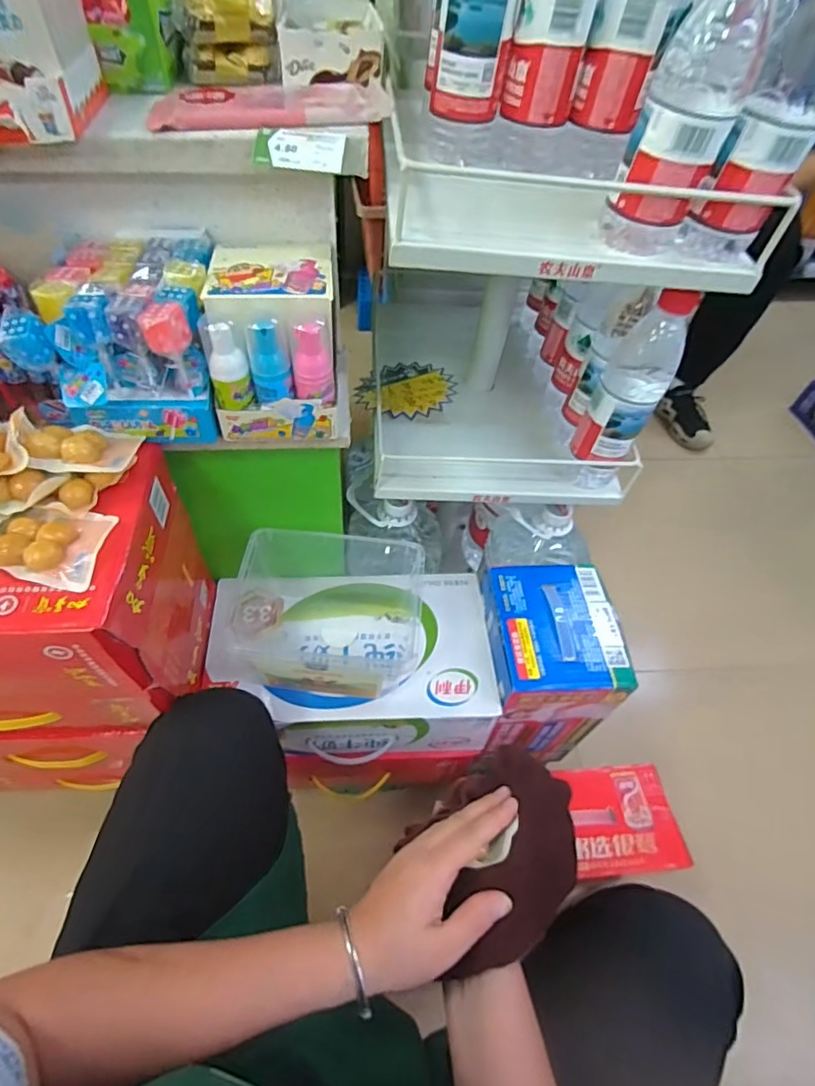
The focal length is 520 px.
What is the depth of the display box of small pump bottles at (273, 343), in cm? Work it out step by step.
Endpoints: (273, 246), (273, 443)
Real span: about 18.5 cm
Span in the image = 443 - 246 = 197 px
Depth = focal length * real span / span in the image = 520 * 18.5 / 197 = 48.8 cm
